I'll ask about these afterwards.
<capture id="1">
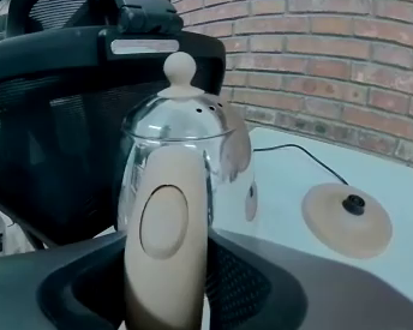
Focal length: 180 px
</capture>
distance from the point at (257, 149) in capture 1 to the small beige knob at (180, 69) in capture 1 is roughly 0.39m
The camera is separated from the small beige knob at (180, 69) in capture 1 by 0.12m.
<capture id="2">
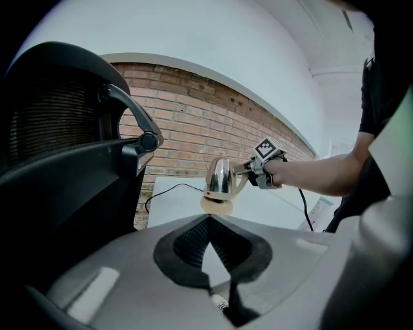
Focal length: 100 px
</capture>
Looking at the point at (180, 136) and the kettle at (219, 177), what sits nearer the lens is the kettle at (219, 177).
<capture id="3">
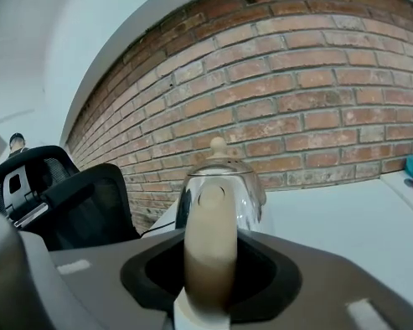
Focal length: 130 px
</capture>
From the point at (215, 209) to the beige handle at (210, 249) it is 0.03m.
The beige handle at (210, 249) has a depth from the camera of 0.08m.
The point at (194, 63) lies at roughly 0.35m from the camera.
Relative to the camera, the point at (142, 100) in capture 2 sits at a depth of 0.44m.
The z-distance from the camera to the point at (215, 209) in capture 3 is 0.09m.
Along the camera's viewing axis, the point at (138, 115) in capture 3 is 0.52m out.
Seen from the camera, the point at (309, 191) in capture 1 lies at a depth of 0.33m.
